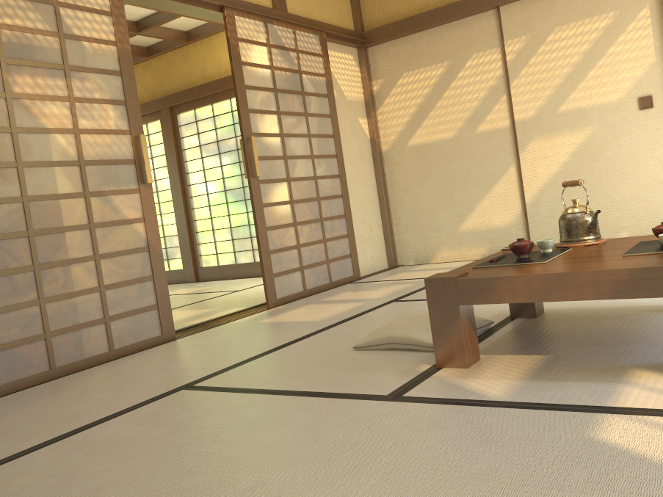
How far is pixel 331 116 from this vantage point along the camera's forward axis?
228 inches

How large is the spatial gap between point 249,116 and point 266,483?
11.9 feet

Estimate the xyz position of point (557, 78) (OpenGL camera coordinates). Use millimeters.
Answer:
(1929, 1454, -5544)

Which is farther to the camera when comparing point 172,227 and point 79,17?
point 172,227

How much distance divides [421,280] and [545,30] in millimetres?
2423

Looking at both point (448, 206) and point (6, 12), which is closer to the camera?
point (6, 12)

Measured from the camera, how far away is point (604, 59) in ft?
17.5

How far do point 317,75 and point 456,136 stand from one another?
145 centimetres

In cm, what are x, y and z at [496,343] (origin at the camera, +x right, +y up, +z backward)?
(70, -40, -276)

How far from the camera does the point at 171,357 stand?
3.49m

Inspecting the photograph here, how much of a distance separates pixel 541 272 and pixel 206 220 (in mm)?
6263

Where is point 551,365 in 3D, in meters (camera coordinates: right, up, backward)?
(0.78, -0.42, -2.33)

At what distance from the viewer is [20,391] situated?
319 centimetres

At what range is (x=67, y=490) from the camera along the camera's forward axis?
5.93 feet

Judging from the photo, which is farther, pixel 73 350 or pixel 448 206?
pixel 448 206

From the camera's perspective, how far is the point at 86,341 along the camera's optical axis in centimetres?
360

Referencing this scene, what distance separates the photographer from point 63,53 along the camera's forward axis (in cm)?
362

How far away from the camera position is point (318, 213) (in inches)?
218

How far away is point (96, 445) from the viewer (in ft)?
7.11

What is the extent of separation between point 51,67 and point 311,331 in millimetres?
2050

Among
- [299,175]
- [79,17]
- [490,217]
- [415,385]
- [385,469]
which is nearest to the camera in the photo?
[385,469]

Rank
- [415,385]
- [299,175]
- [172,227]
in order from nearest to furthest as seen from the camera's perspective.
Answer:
[415,385]
[299,175]
[172,227]

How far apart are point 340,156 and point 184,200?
3047mm
